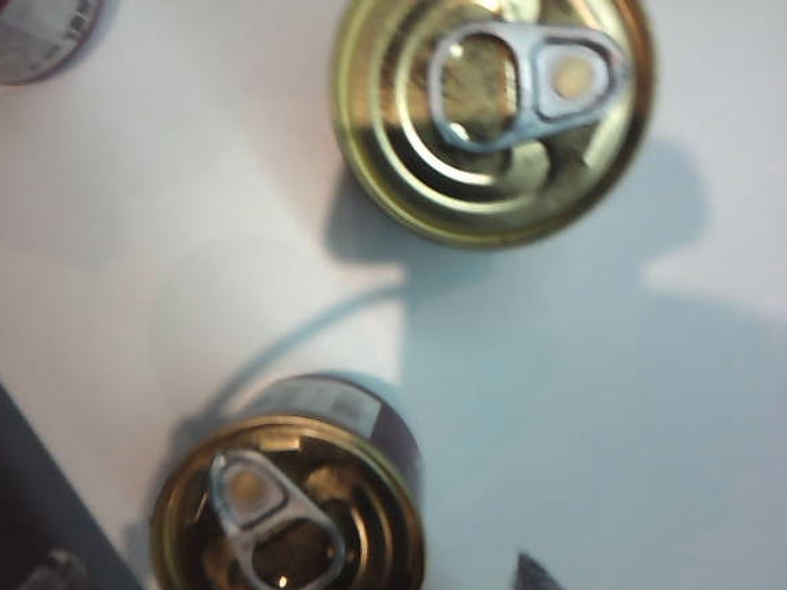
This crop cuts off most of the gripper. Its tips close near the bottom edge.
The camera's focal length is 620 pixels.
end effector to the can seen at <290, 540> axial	1.6 centimeters
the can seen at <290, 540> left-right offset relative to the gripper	left 0.5 centimeters
